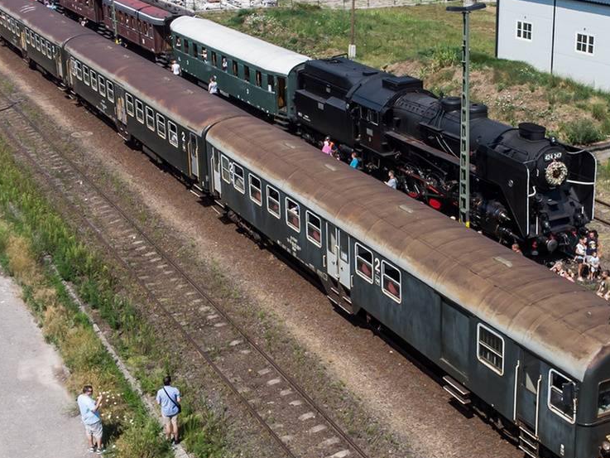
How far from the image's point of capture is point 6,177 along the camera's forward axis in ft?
101

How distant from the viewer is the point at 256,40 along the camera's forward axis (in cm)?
3467

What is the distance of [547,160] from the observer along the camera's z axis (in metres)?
19.9

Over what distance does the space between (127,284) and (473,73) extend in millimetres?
22075

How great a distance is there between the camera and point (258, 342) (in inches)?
768

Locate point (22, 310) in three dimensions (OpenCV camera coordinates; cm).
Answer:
(-661, 189, 2179)

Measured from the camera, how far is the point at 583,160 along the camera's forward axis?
20.7 meters

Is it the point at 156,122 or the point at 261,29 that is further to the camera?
the point at 261,29

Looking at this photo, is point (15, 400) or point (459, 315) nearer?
point (459, 315)

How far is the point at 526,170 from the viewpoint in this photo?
1993 centimetres

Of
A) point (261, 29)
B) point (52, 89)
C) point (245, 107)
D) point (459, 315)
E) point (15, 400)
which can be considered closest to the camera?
point (459, 315)

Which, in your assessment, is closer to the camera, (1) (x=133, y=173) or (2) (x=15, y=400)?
(2) (x=15, y=400)

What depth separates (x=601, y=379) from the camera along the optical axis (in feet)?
40.2

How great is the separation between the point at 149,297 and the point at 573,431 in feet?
40.4

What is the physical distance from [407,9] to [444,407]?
51633 millimetres

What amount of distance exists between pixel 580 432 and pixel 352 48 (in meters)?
35.3

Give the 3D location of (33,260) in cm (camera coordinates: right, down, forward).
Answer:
(-709, 78, 2411)

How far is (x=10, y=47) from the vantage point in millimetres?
52142

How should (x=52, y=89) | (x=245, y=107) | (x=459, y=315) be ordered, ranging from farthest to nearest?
(x=52, y=89) → (x=245, y=107) → (x=459, y=315)

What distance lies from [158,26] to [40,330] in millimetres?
23715

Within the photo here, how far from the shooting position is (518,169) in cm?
2025

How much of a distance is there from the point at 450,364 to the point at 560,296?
2714 mm

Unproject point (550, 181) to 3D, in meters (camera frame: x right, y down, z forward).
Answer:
(5.98, -1.13, 19.97)
